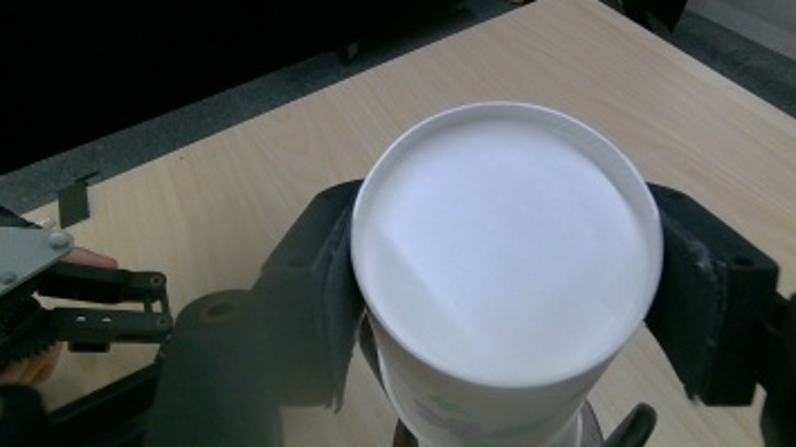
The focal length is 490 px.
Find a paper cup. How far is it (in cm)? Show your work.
Location: (507, 227)
Edges: (356, 278), (657, 278)
Span in the image = 657 - 356 = 301 px
Actual span: about 4.7 cm
Depth = focal length * actual span / span in the image = 490 * 4.7 / 301 = 7.7 cm
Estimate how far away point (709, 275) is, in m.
0.073
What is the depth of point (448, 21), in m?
1.647
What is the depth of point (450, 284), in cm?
7.8
